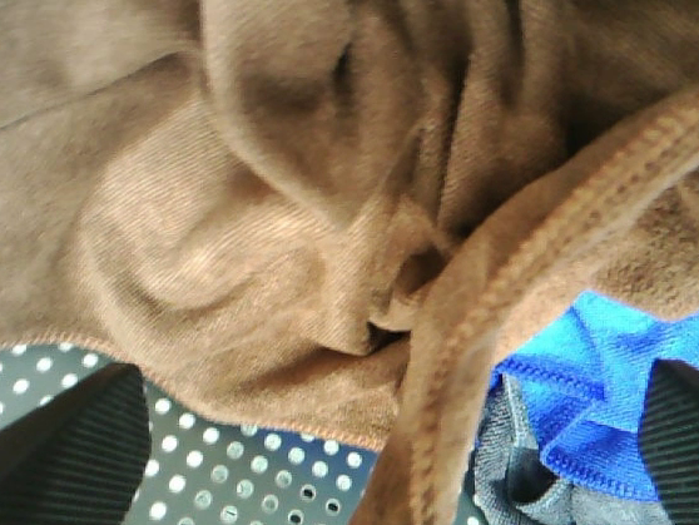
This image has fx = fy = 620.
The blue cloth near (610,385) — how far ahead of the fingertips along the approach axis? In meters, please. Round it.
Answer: 0.06 m more.
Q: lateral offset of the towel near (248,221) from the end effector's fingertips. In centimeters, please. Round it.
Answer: Maybe 4 cm to the left.
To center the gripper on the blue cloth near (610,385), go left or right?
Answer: Right, no doubt.
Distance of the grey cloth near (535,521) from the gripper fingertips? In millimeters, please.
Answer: Roughly 145 mm.
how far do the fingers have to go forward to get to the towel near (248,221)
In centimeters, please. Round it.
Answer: Around 6 cm to go.
